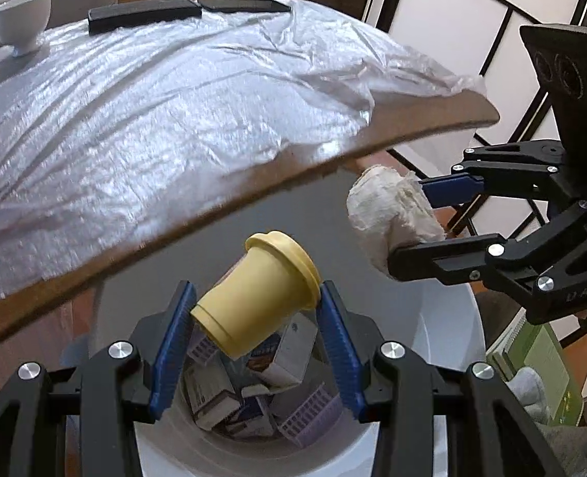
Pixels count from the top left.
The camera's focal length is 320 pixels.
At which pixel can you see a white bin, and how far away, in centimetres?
(x=417, y=322), 28.7 cm
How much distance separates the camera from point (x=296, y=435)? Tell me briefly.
Roughly 29.8 cm from the viewpoint.
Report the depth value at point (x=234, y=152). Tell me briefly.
18.1 cm from the camera.
